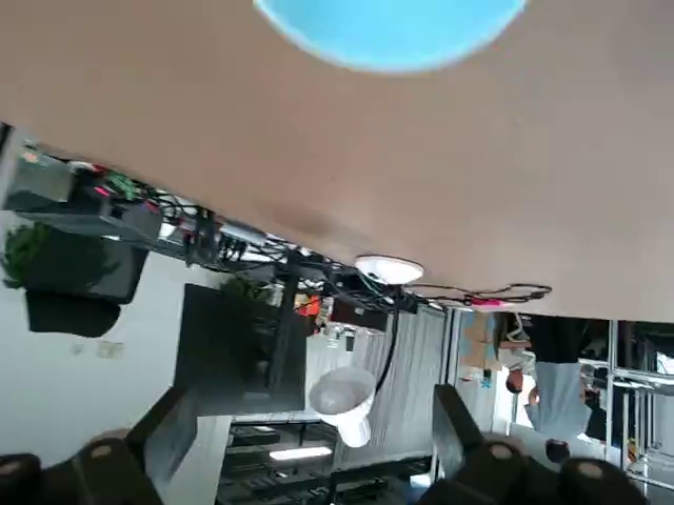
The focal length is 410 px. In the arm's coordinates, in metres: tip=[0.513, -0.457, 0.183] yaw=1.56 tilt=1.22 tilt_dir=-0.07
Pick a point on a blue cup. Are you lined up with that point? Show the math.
Blue cup: pixel (390, 25)
Where the gripper would land if lowered straight down: above the picture
Error right in the picture ~ 0.003 m
Error up in the picture ~ -0.025 m
Picture right, in the arm's axes = (cos(yaw), sin(yaw)) = (cos(1.56), sin(1.56)) = (0.011, 1.000)
Picture up, in the arm's axes = (-sin(yaw), cos(yaw)) = (-1.000, 0.011)
Move = error right * picture right + error up * picture up = 0.003 * (0.011, 1.000) + (-0.025) * (-1.000, 0.011) = (0.025, 0.003) m
Target = tip + move = (0.513, -0.457) + (0.025, 0.003) = (0.538, -0.454) m
Length of the move = sqrt(0.025**2 + 0.003**2) = 0.025 m
Lined up (within 0.02 m)? 0.025 >= 0.02, so no
